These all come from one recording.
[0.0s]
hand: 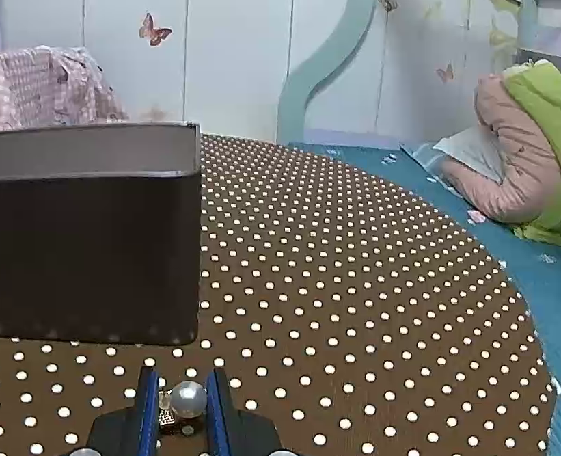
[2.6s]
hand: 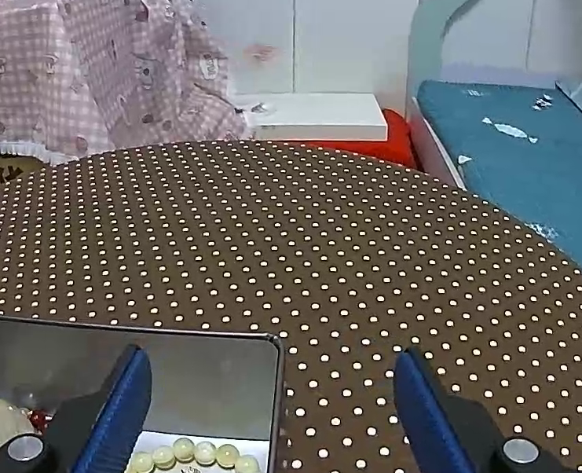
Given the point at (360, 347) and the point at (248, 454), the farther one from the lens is the point at (360, 347).
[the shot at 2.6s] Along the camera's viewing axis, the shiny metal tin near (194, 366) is 15.9 cm out.
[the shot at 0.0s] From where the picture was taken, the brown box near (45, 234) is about 12.3 cm away.
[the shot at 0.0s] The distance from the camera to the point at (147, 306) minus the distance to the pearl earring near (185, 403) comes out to 3.2 cm.
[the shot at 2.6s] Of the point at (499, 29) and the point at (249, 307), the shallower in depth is the point at (249, 307).
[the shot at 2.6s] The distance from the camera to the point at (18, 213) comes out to 35.1 cm.
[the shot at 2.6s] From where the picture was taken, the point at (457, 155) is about 107.1 cm away.
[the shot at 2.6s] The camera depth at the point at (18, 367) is 17.2 cm.
